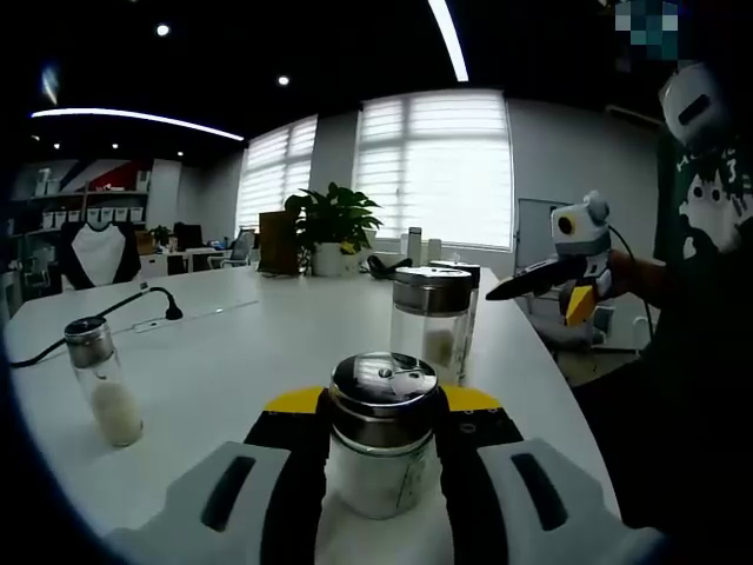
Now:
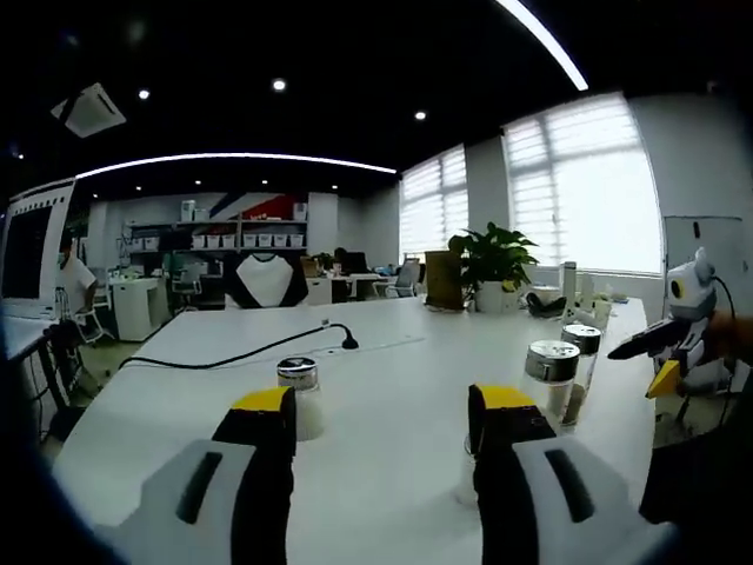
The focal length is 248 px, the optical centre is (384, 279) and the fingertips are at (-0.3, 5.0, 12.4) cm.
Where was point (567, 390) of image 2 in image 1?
[462, 325]
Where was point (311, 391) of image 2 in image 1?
[107, 366]
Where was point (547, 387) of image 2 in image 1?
[431, 323]
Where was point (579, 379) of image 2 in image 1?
[470, 314]
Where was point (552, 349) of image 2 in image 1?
[431, 271]
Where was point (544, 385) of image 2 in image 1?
[423, 319]
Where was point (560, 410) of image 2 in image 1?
[454, 354]
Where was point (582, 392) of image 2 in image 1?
[467, 338]
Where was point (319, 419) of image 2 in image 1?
[133, 413]
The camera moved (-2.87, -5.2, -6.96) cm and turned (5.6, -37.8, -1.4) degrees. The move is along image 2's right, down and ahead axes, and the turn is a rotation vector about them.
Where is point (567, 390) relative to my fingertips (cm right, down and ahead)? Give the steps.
Match in image 1: (462, 325)
Lens distortion: too large to triangulate
Depth by eye ≈ 15.7 cm
Right of the camera ≈ 16.1 cm
Down from the camera ≈ 9.7 cm
Offset = (right, down, depth) - fingertips = (16.1, 9.7, 15.7) - (-0.3, 5.0, 12.4) = (16.4, 4.7, 3.3) cm
Would closing now pinch that exact spot? no
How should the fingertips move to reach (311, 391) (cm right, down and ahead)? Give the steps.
Match in image 1: (107, 366)
Lens distortion: significant, but it mostly cancels in the depth
Without the rotation = (107, 366) rotated by (-5.6, 37.8, 1.4) degrees = (334, 358)
Shift in y = 358 - 391 = -33 px
Pixels from centre = 358 - 279 = 79 px
Depth = (focal length · move down - pixels from centre · move ahead) / shift = (248 · (-5.2) - 79 · (-6.96)) / (-33) = (-1289.6 - (-549.84)) / (-33) = -739.76 / (-33) = 22.4 cm
Right of the camera ≈ -7.4 cm
Down from the camera ≈ 11.3 cm
Offset = (right, down, depth) - fingertips = (-7.4, 11.3, 22.4) - (-0.3, 5.0, 12.4) = (-7.1, 6.3, 10.0) cm
Would closing now pinch that exact spot? no
